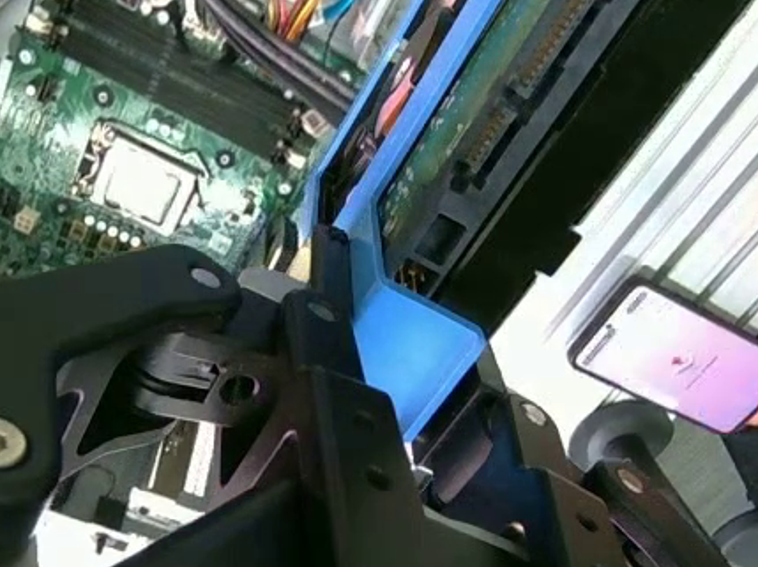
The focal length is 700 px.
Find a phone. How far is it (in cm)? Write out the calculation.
Pixel: (651, 345)
Endpoints: (661, 405), (707, 315)
Apparent size = √((707 − 661)² + (405 − 315)²) = 101 px
Physical size ≈ 7.6 cm
Distance = focal length × physical size / apparent size = 700 × 7.6 / 101 = 52.7 cm
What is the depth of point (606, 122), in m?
0.11
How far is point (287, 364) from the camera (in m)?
0.10
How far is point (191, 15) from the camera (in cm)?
34.4
